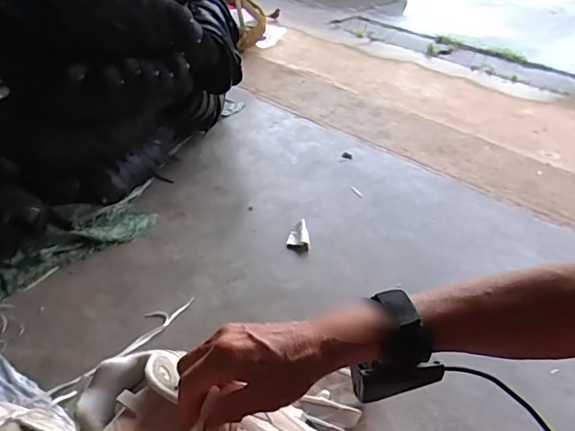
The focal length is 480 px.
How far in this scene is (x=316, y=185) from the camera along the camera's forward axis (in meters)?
1.80

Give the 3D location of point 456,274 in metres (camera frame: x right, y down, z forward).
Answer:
(0.515, 0.179, 1.449)

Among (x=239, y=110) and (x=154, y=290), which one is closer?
(x=154, y=290)

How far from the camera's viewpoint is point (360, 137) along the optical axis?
2159 mm

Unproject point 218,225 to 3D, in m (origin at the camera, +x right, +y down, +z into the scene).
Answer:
(-0.226, 0.034, 1.576)

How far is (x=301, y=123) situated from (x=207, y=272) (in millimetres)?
1011

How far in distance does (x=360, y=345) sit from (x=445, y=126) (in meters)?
2.05

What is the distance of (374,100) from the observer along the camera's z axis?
250.0cm

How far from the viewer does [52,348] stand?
3.871 ft

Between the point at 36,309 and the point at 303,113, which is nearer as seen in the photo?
the point at 36,309

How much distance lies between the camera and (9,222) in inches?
55.40

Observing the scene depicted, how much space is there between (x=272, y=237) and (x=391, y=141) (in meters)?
0.84

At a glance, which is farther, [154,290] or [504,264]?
[504,264]

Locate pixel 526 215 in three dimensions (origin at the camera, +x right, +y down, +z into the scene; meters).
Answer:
(0.818, 0.000, 1.631)

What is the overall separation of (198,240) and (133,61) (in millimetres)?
550

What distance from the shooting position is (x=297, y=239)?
151.7 centimetres

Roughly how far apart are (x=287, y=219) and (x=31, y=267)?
0.79 meters

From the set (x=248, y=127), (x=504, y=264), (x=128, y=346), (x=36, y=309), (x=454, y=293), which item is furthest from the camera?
(x=248, y=127)

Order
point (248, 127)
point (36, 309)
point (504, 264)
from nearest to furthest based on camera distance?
point (36, 309) < point (504, 264) < point (248, 127)

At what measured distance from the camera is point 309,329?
0.36 meters

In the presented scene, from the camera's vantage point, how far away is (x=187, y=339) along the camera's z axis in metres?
1.18

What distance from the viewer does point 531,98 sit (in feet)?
8.42

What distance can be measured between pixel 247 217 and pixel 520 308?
1.34 metres
